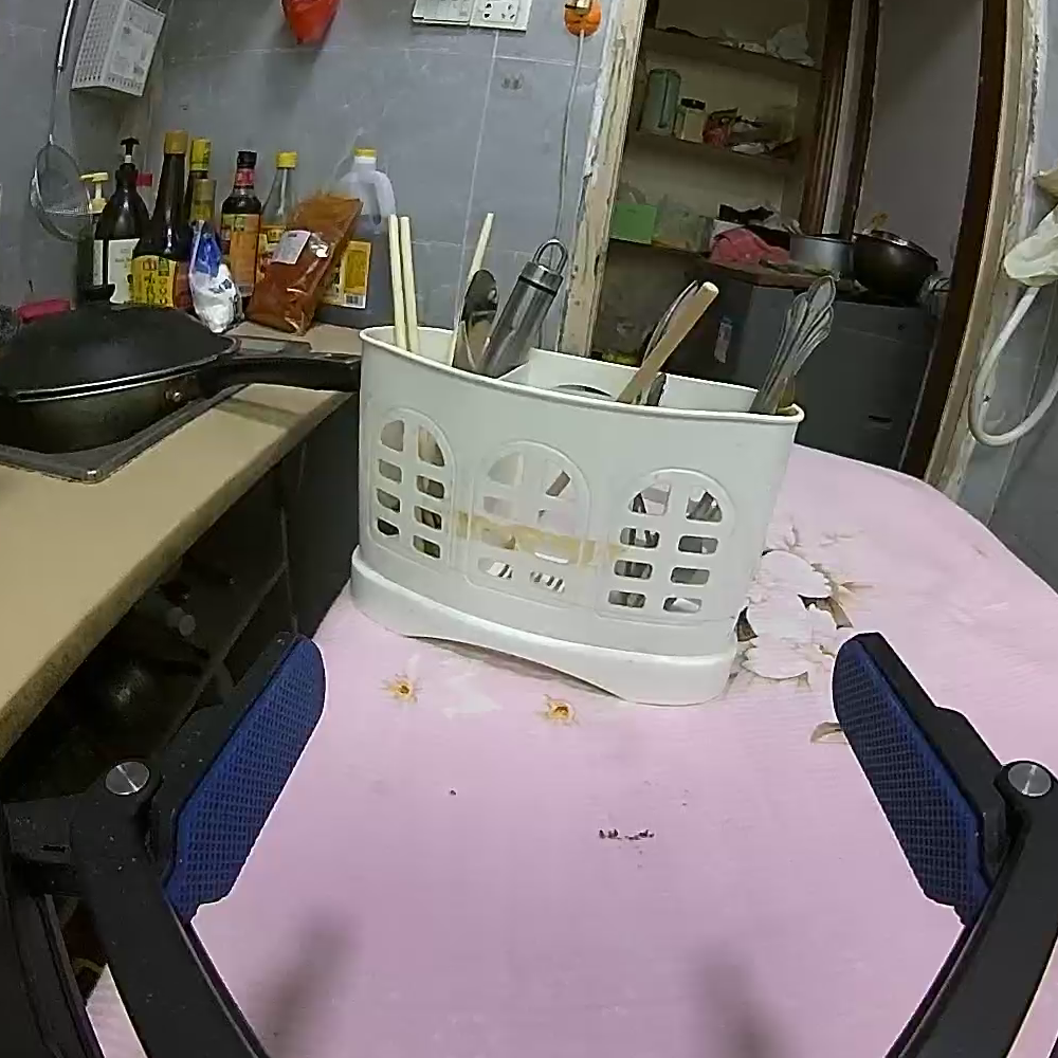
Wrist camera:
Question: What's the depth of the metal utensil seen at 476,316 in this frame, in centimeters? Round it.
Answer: The depth is 24 cm.

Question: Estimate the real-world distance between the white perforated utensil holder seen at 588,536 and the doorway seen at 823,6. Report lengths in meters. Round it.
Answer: Close to 2.44 m.

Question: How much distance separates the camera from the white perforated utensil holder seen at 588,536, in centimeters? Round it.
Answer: Depth: 25 cm.

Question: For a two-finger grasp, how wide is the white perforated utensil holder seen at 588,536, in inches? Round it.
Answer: I'd say 7 in.

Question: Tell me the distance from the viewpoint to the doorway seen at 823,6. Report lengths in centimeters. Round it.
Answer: I'd estimate 180 cm.

